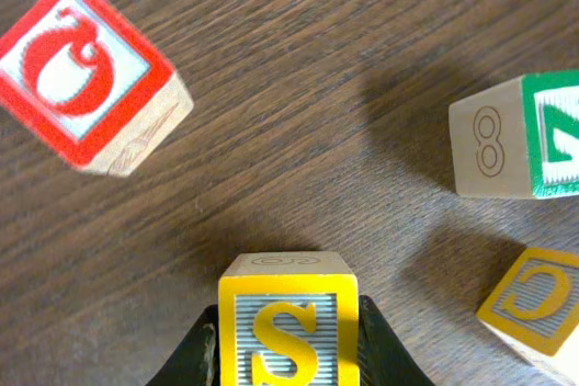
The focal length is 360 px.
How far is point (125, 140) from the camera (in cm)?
8.2
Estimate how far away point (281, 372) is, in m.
0.077
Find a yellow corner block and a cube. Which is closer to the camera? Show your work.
Yellow corner block: pixel (540, 302), depth ≈ 10.0 cm
Cube: pixel (288, 291), depth ≈ 7.7 cm
Depths: 7.7 < 10.0
Answer: cube
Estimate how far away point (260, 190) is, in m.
0.109
